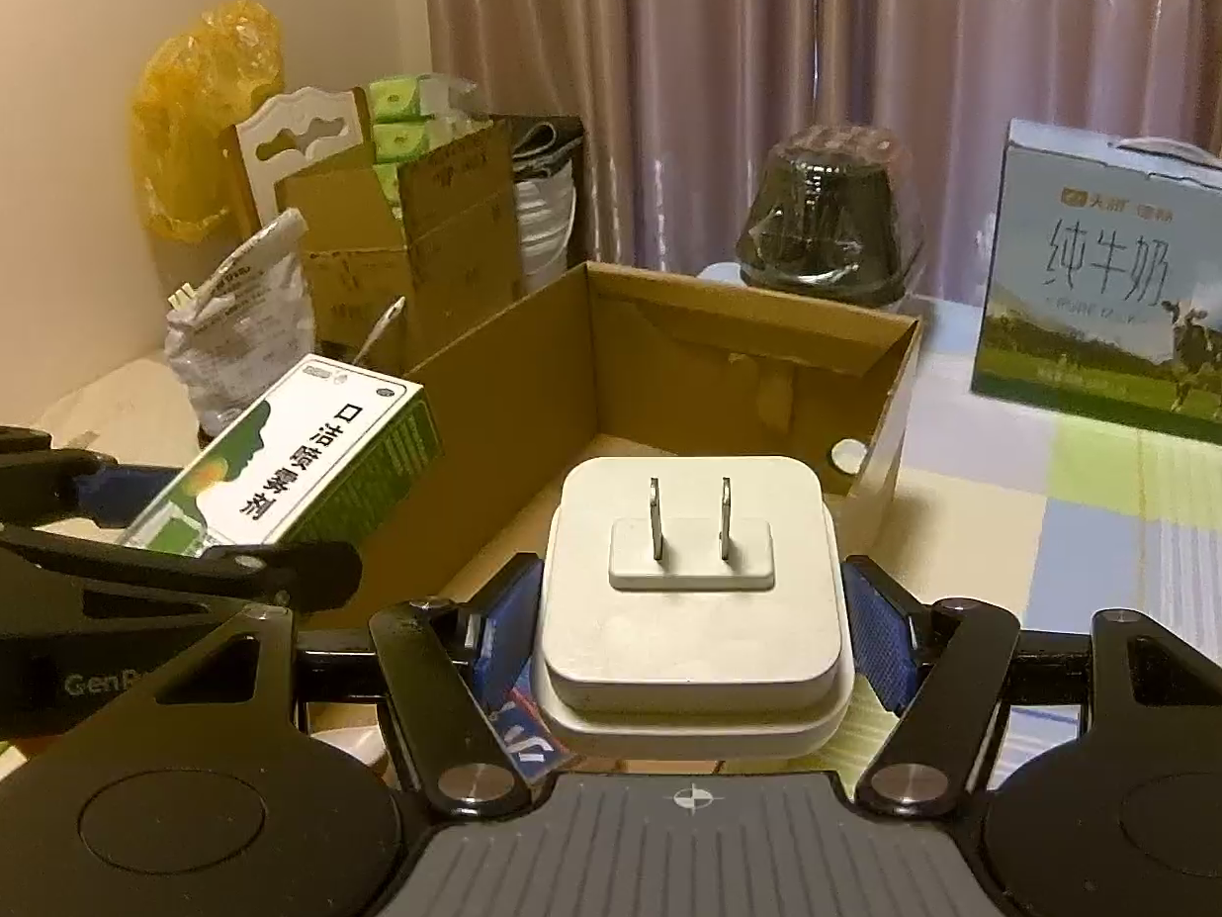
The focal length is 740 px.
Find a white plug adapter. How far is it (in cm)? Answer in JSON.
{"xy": [691, 630], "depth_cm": 11.3}
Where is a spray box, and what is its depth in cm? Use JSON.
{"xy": [323, 456], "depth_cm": 18.7}
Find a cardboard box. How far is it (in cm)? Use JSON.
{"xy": [1164, 282], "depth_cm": 44.3}
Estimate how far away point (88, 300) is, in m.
1.114
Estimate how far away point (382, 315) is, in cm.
110.3
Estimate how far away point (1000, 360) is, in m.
0.528
